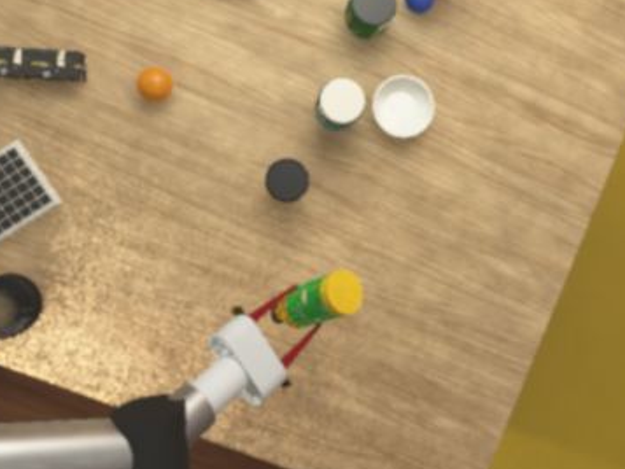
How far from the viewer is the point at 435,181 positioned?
3.605ft

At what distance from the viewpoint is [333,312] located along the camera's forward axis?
2.706 ft

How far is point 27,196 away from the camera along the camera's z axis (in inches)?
41.62

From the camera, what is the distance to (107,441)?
2.205ft

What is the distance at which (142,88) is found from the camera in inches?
39.79

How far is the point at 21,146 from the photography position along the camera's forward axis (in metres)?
1.06

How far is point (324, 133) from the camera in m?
1.08
